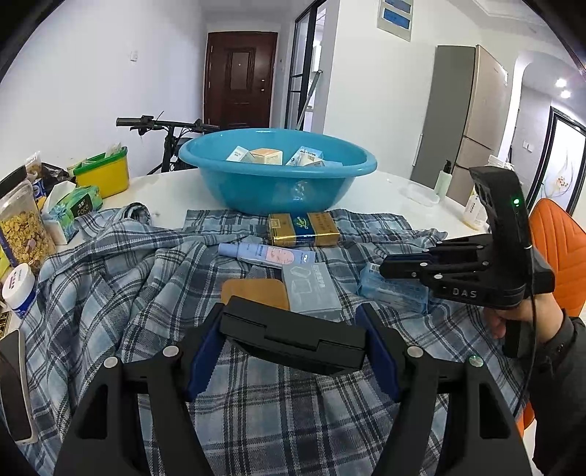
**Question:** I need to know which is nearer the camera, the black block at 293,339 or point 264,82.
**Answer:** the black block at 293,339

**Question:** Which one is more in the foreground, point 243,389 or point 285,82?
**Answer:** point 243,389

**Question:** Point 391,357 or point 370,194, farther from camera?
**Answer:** point 370,194

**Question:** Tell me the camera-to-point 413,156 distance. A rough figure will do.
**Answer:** about 172 centimetres

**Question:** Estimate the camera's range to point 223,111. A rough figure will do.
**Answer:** about 333 centimetres

